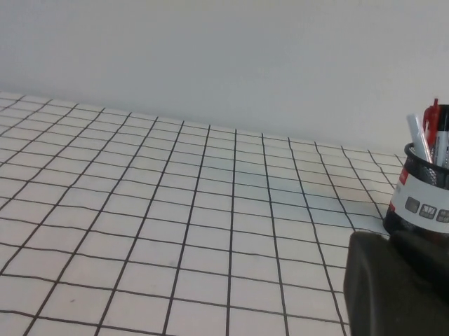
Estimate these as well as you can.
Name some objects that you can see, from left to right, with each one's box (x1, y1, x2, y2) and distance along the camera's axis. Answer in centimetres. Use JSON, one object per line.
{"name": "black pen holder cup", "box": [383, 144, 449, 251], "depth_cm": 47.8}
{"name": "white pen", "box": [407, 114, 432, 163], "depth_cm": 49.4}
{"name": "red pen", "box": [423, 98, 440, 147], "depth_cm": 50.1}

